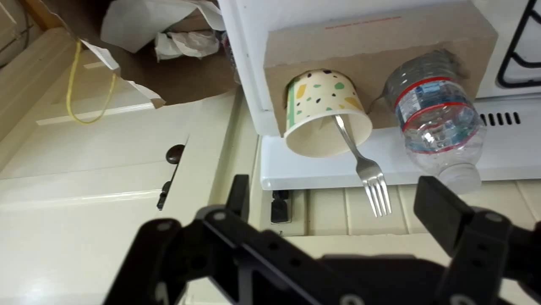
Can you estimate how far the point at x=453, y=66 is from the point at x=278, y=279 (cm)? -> 30.7 centimeters
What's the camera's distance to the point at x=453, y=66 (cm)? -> 30.3 centimeters
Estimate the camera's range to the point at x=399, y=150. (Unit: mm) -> 466 millimeters
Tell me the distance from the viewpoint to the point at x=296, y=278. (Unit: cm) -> 7.8 centimeters
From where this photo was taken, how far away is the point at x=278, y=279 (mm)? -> 80 millimeters
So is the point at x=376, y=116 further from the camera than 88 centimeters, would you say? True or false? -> False
